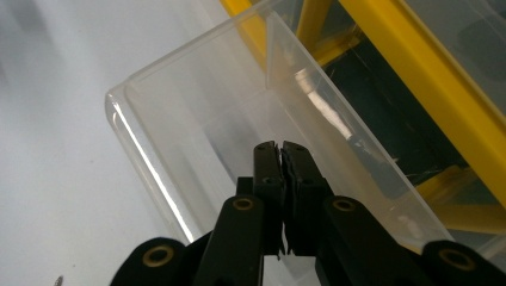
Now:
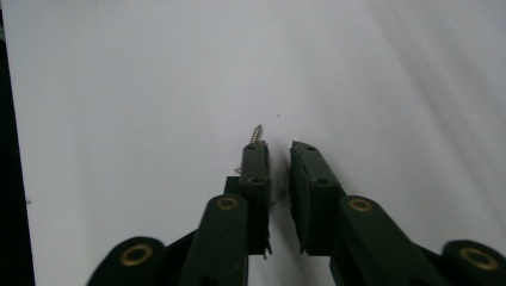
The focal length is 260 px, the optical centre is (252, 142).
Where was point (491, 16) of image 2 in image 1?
[201, 175]
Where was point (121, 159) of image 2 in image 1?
out of view
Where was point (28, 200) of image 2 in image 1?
out of view
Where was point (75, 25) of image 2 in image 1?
out of view
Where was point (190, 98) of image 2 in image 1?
[12, 259]
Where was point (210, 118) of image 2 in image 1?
[28, 272]
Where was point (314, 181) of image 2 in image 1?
on the gripper
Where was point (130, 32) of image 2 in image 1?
out of view
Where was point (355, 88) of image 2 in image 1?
[123, 235]
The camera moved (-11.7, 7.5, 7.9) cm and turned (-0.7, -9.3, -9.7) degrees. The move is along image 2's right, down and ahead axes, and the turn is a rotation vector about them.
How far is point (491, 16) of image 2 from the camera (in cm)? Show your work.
Match in image 1: (201, 175)
Lens distortion: small
With the camera's turn undone = (201, 175) rotated by (0.7, 9.3, 9.7) degrees = (239, 166)
Parallax in x = 239 - 491 = -252 px
Pixels from centre = 239 - 252 = -13 px
Depth = (focal length · move right - pixels from centre · move ahead) / parallax = (260 · (-11.7) - (-13) · 7.9) / (-252) = (-3042 - (-102.7)) / (-252) = -2939.3 / (-252) = 11.7 cm
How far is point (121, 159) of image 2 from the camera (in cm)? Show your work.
Match in image 1: out of view, so can't triangulate
Depth ≈ 12.8 cm
